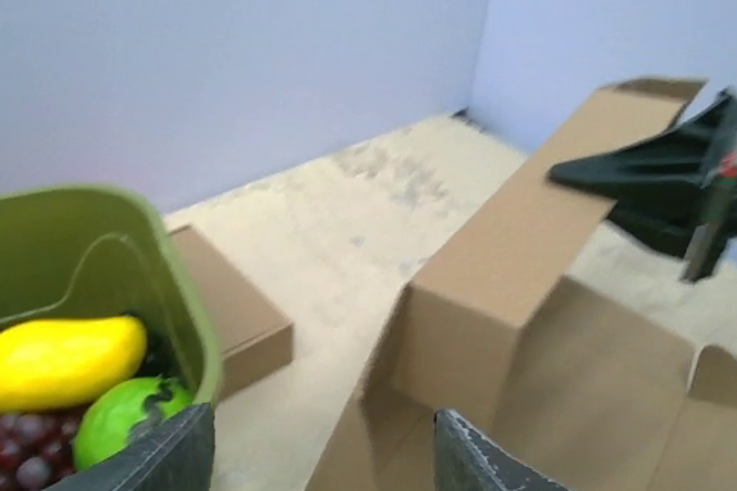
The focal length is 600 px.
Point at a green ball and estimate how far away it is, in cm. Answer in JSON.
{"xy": [136, 404], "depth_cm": 35.0}
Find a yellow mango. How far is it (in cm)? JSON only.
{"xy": [41, 363], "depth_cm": 39.3}
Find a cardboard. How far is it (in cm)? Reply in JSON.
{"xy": [594, 394], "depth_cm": 54.4}
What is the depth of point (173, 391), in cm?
36.8
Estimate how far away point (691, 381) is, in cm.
55.1
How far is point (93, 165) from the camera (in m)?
0.627
